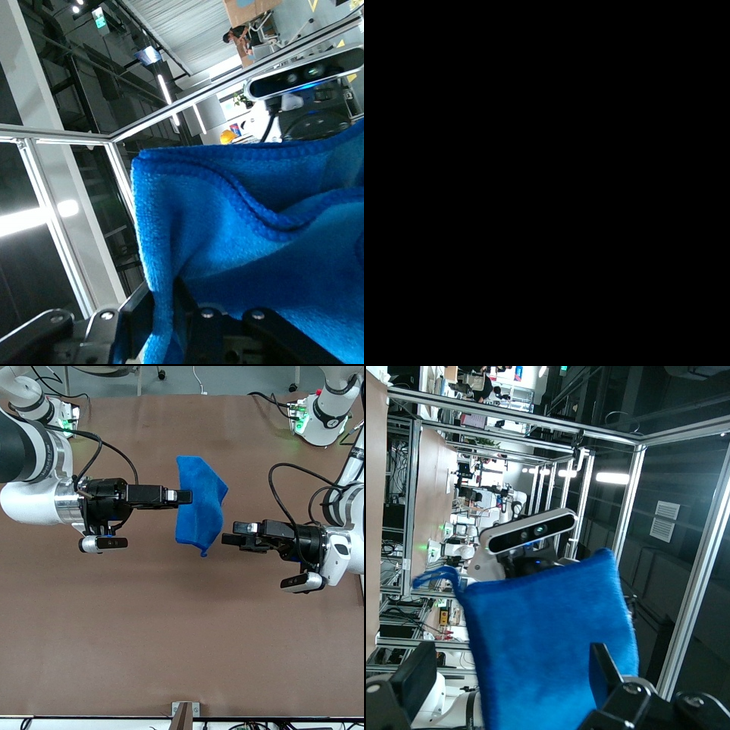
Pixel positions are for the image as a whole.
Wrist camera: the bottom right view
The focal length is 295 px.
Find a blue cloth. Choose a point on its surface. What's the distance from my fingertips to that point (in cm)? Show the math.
Where the fingertips would meet: at (513, 662), depth ≈ 16.4 cm
Blue cloth: at (548, 647), depth ≈ 19.7 cm
Ahead = object depth − fingertip depth = 19.7 − 16.4 = 3.3 cm
Right of the fingertips ≈ 2.2 cm
Down from the fingertips ≈ 0.3 cm
Straight-line distance = √(ahead² + right² + down²) = √(3.3² + 2.2² + 0.3²) = 4.0 cm
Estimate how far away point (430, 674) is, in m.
0.144
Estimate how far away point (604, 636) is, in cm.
20.8
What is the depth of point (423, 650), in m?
0.140
